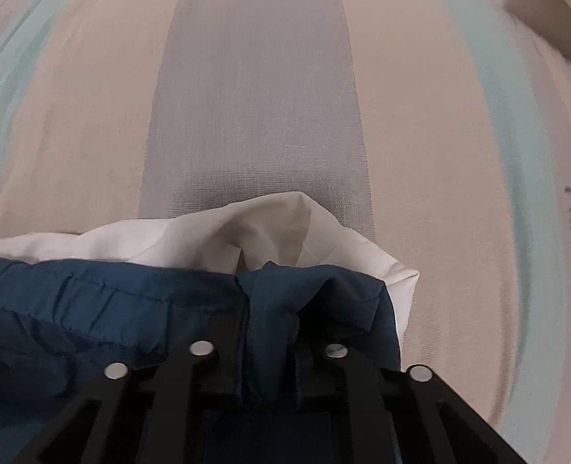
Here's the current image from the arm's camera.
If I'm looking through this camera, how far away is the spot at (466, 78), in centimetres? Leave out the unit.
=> 20.6
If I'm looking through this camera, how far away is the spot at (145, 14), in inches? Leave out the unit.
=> 6.4
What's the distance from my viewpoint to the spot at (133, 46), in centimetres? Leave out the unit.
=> 15.7
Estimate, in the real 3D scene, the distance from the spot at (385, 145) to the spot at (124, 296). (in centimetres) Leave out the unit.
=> 18.2
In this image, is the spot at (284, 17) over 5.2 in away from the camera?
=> yes
